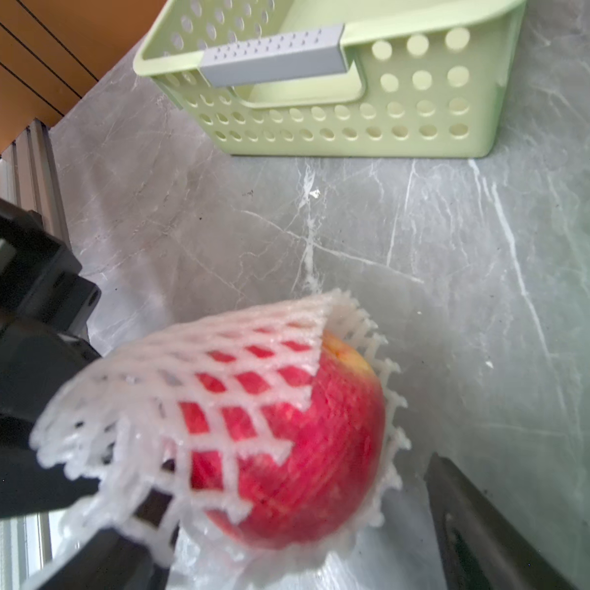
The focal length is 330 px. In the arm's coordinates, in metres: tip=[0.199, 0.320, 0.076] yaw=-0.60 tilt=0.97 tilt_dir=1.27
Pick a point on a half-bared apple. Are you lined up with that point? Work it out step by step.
Half-bared apple: at (320, 440)
Where the gripper would land if it went straight down: (309, 477)
Error right in the image ~ 0.012 m
Error up in the image ~ 0.008 m
Image right, in the arm's axes = (cos(yaw), sin(yaw)) = (cos(-0.60), sin(-0.60)) = (0.825, -0.565)
Image up, in the arm's axes = (-sin(yaw), cos(yaw)) = (0.565, 0.825)
Move = error right * image right + error up * image up = 0.012 * (0.825, -0.565) + 0.008 * (0.565, 0.825) = (0.014, 0.000) m
Target = tip + move = (0.199, 0.320) + (0.014, 0.000) = (0.213, 0.320) m
Length of the move = sqrt(0.014**2 + 0.000**2) = 0.014 m
Lined up (within 0.02 m)? 0.014 < 0.02, so yes
